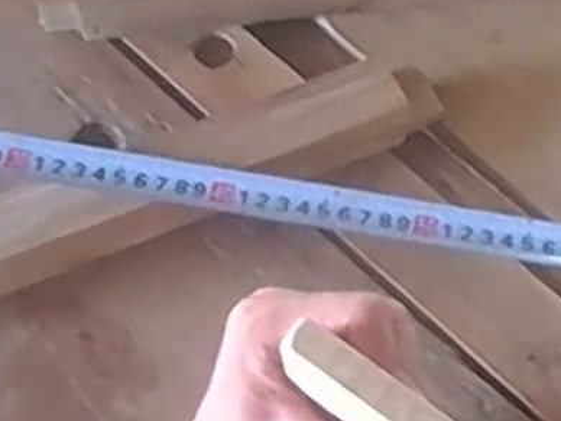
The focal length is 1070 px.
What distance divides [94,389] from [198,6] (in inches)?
8.45

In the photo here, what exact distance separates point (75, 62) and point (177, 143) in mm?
96

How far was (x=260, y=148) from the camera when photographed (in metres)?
0.54

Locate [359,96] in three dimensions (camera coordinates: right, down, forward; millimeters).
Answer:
(40, -57, 540)

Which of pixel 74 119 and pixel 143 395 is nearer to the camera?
pixel 143 395

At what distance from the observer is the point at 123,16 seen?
0.59 m

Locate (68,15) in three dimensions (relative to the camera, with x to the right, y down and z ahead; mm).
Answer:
(-113, -104, 589)

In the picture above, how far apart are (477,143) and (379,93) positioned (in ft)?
0.22

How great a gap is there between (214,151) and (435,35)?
152 millimetres

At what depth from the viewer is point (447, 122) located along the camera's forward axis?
57.1 cm

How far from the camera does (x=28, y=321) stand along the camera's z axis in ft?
1.75

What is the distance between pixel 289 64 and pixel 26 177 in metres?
0.17

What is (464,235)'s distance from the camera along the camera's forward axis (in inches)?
20.34

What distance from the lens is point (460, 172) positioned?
0.57 meters

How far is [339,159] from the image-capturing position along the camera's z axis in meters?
0.55

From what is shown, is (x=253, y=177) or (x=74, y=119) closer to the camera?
(x=253, y=177)

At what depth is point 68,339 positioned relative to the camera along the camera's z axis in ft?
1.74

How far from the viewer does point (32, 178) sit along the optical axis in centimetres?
52.6

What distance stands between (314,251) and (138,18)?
0.17 meters

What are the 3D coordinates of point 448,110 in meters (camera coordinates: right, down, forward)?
(0.091, -0.053, 0.574)
